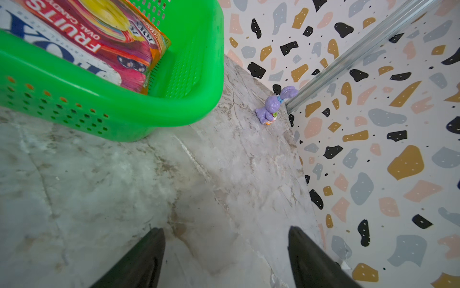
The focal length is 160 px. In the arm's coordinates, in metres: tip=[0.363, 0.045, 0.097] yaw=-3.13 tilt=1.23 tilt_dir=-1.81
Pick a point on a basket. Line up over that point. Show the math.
Basket: at (47, 88)
Where the gripper would land: (176, 252)
Error right in the picture ≈ -0.101 m
Error up in the picture ≈ 0.038 m
Picture right, in the arm's axes = (cos(yaw), sin(yaw)) = (cos(-3.13), sin(-3.13)) = (-1.000, -0.012)
Picture up, in the arm's axes = (-sin(yaw), cos(yaw)) = (0.012, -1.000)
Move = error right × picture right + error up × picture up = -0.101 × (-1.000, -0.012) + 0.038 × (0.012, -1.000) = (0.101, -0.037) m
Goal = tip + move = (0.363, 0.045) + (0.101, -0.037) = (0.464, 0.008) m
Length of the move = √(0.101² + (-0.037)²) = 0.108 m
Lined up before the move (within 0.02 m)? 0.108 ≥ 0.02, so no
